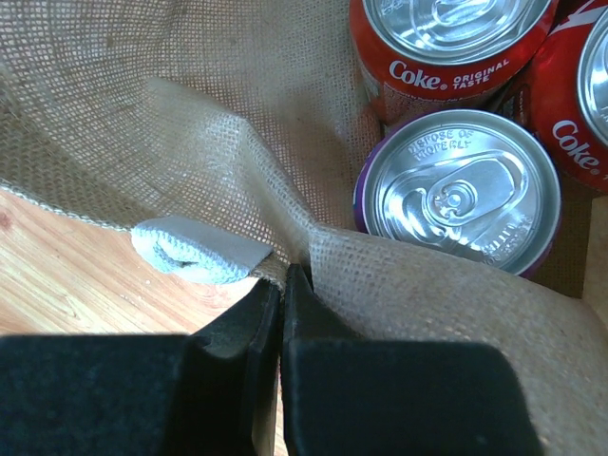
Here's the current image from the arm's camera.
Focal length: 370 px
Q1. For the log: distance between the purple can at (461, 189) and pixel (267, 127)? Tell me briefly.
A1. Somewhere around 5.0 inches.

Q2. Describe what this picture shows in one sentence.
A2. A black gripper is at the edge of an open tan-brown fabric bag on a light wooden surface, with drink cans inside the bag.

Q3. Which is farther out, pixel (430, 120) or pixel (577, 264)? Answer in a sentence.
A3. I'd go with pixel (577, 264).

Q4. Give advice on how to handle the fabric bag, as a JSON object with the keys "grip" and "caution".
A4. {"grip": "Pinch the fabric firmly at its rim or a fold", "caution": "Move it slowly and keep it upright, since the cloth is floppy and the cans inside may shift or fall out"}

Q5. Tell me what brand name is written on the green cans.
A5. The cans with a readable brand name are red, not green, and they say Coke.

